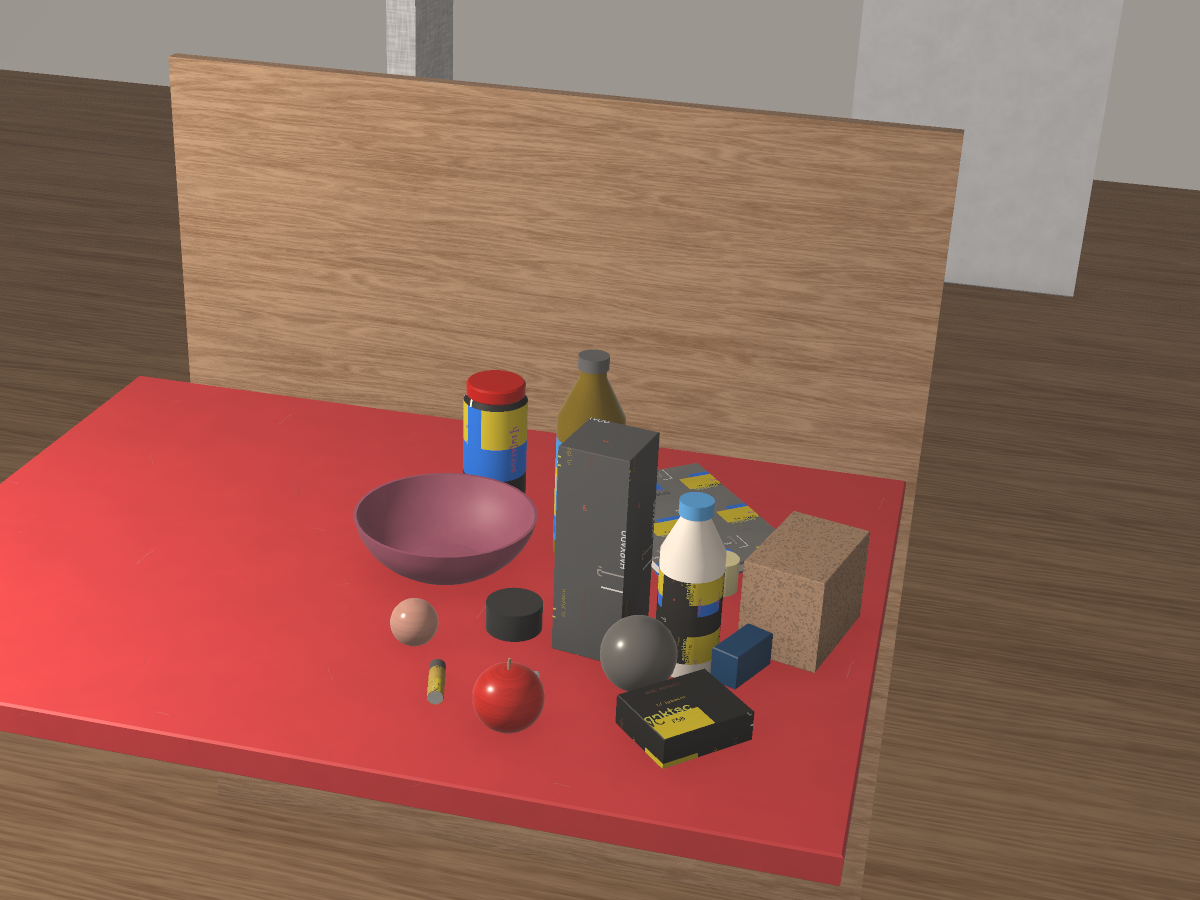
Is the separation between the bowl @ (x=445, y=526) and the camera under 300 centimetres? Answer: Yep
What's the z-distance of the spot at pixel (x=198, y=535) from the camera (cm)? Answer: 167
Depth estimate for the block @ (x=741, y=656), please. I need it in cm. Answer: 145
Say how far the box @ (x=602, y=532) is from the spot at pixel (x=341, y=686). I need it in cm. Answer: 26
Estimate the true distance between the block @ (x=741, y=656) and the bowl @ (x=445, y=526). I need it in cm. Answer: 38
